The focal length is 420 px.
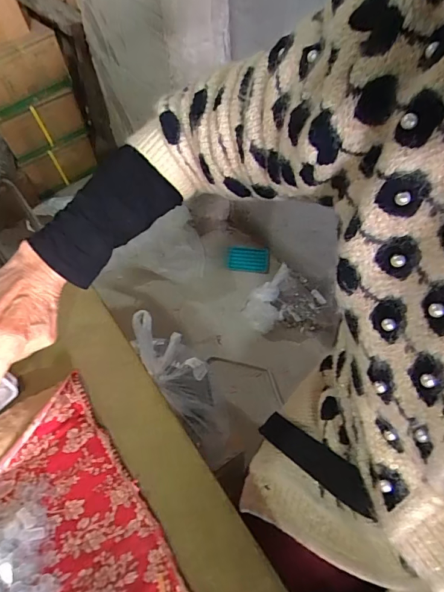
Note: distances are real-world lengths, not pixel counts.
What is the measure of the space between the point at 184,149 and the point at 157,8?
78.1 centimetres

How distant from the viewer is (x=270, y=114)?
30.0 centimetres

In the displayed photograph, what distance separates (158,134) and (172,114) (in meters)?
0.02

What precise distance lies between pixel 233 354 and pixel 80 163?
1.06 m

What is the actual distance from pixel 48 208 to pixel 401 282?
146.0 cm

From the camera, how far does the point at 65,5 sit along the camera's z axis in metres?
1.52

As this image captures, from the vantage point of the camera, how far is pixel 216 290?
54.47 inches

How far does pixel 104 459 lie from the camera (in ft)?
1.19

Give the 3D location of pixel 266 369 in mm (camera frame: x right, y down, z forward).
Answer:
(131, 214, 1216)

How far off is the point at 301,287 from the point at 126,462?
1.04 metres

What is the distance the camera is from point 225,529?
337 millimetres

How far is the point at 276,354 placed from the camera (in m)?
1.25

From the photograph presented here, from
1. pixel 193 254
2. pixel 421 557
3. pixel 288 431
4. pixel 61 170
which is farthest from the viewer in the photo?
pixel 61 170

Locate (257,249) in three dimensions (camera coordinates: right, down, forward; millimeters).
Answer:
(125, -163, 1470)

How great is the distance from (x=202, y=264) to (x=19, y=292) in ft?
3.16

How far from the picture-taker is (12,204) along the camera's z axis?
1.49m

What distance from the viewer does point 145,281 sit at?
1393 millimetres

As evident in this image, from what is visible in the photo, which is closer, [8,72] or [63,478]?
[63,478]

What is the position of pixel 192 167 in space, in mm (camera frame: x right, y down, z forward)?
(-28, -122, 398)

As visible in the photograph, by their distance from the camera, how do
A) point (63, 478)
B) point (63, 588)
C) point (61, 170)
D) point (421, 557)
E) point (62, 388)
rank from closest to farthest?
point (421, 557) → point (63, 588) → point (63, 478) → point (62, 388) → point (61, 170)

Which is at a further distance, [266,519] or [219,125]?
[266,519]

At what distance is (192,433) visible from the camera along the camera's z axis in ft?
2.65

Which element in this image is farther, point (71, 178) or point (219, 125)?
point (71, 178)
